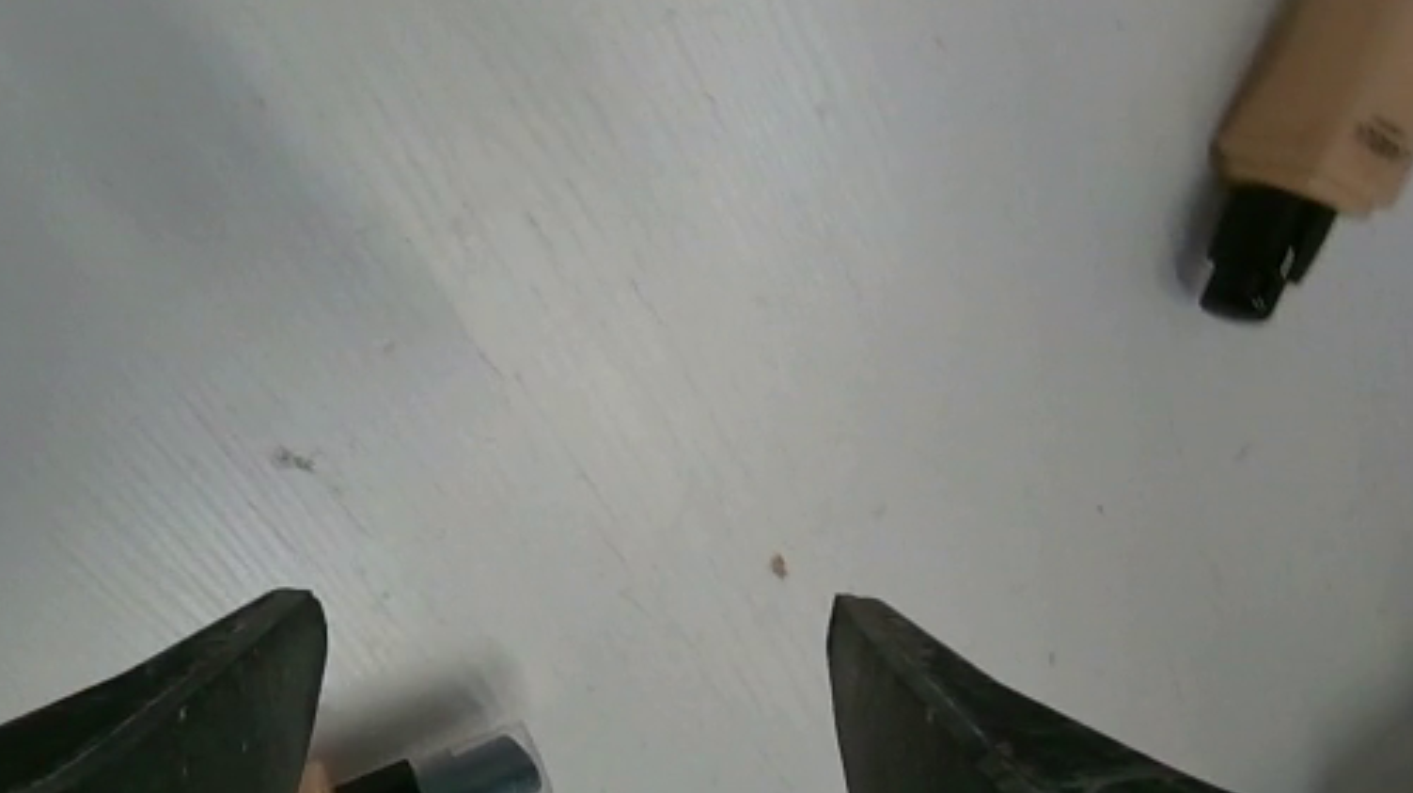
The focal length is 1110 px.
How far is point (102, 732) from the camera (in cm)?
9.5
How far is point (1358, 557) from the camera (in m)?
0.361
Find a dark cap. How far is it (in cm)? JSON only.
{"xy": [1273, 229], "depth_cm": 26.2}
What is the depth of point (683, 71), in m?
0.216
